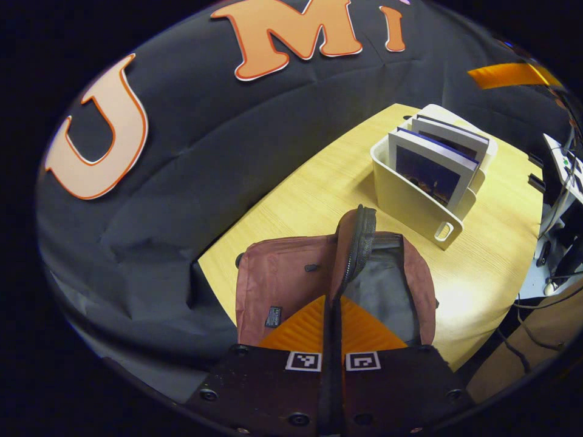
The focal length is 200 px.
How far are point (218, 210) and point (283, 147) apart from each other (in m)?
0.263

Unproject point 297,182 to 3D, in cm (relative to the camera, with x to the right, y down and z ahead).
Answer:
(1.6, -12.9, 61.5)

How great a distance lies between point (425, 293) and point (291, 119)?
0.553m

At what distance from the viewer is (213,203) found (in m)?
0.479

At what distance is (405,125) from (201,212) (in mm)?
553

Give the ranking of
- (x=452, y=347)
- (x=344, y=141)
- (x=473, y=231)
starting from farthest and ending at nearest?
1. (x=344, y=141)
2. (x=473, y=231)
3. (x=452, y=347)

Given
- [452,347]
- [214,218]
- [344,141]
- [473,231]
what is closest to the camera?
[452,347]

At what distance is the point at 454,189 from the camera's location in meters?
0.235

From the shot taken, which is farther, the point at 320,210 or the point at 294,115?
the point at 320,210

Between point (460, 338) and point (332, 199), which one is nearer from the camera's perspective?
point (460, 338)

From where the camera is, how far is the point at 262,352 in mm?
67

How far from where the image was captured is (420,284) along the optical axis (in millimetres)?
306

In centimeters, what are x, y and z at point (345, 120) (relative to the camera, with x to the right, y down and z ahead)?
(17.9, -40.3, 59.7)

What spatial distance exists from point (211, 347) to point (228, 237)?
42.3cm

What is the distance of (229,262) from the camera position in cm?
55.1

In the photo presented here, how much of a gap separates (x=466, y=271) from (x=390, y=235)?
0.225 meters

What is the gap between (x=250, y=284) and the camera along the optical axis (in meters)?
0.369

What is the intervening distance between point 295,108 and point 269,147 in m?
0.134

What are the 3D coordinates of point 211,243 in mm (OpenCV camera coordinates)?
(-268, 90, 606)

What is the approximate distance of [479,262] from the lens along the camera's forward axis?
0.928ft

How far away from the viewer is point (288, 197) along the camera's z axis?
59.4 centimetres

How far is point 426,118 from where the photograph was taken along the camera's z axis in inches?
10.96

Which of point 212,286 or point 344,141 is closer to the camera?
point 212,286
